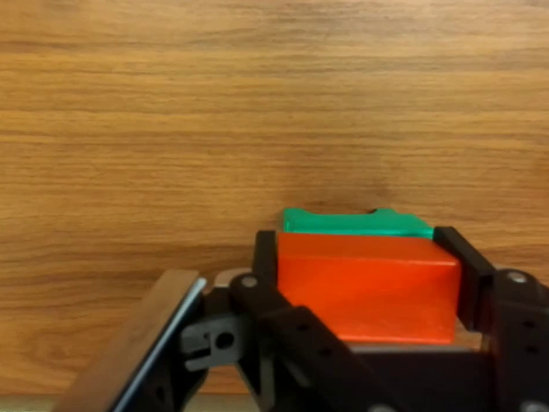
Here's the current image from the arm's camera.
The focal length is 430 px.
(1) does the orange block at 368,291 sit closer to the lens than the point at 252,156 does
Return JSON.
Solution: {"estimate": true}
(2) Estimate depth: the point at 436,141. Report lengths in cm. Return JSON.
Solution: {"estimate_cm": 22.4}
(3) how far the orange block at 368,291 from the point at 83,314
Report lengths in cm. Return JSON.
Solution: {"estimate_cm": 18.1}
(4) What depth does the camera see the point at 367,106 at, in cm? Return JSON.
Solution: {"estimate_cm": 22.1}
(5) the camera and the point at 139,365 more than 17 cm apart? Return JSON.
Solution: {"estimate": false}
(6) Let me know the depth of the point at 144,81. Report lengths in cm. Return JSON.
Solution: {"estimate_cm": 22.1}
